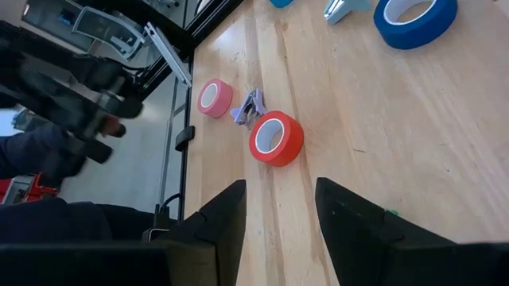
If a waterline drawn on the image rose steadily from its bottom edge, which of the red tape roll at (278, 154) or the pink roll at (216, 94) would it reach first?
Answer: the red tape roll
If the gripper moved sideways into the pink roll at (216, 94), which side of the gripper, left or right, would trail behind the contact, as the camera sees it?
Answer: right
